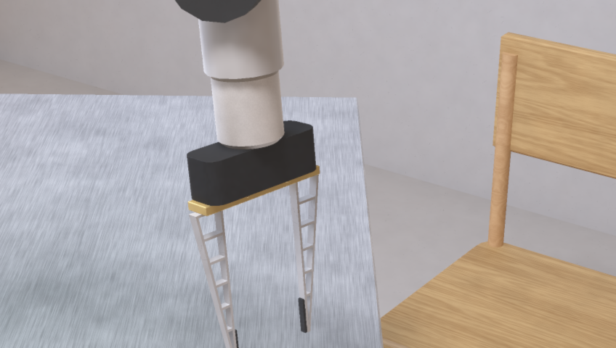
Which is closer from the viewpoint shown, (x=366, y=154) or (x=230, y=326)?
(x=230, y=326)

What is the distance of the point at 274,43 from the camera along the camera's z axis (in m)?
0.774

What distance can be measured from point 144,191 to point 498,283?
98.8 cm

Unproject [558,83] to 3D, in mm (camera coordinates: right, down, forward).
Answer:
(415, -149, 2121)

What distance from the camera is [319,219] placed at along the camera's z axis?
1270mm

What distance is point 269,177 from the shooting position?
0.803m

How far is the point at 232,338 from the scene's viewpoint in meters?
0.828

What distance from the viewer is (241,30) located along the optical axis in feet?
2.491

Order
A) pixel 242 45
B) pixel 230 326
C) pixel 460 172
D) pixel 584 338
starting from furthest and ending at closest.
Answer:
pixel 460 172
pixel 584 338
pixel 230 326
pixel 242 45

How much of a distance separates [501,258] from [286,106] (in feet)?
2.696

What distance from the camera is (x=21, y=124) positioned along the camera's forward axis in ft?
4.890

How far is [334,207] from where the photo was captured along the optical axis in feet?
4.247

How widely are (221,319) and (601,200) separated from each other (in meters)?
2.668

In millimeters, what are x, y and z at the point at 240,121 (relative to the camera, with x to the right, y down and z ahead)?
(-41, -32, 781)

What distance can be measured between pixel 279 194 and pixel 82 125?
298mm

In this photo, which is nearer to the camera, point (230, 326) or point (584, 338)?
point (230, 326)

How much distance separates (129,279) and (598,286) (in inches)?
47.48

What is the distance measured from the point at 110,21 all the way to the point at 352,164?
2938 mm

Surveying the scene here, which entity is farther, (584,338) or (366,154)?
(366,154)

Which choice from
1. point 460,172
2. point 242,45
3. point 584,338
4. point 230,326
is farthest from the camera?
point 460,172

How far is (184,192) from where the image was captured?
1.324m

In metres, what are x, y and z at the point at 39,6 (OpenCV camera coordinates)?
(-0.917, -0.572, 4.386)

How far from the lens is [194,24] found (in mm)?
3994
